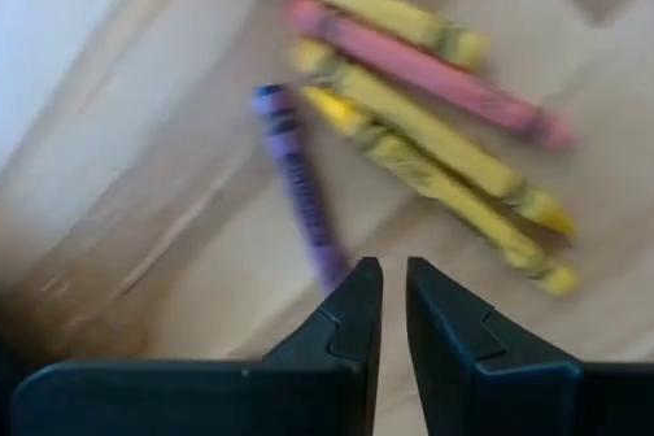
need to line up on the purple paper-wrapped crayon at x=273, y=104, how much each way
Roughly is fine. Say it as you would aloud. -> left: three centimetres, up: four centimetres
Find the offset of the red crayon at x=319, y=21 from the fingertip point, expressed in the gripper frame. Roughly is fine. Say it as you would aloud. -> left: two centimetres, up: six centimetres, forward: three centimetres
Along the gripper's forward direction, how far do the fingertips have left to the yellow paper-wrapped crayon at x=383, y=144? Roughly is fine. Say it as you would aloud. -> two centimetres
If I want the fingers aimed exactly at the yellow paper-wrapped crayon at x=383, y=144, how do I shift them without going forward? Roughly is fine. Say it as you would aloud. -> left: zero centimetres, up: three centimetres
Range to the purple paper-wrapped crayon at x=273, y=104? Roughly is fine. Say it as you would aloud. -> twelve centimetres
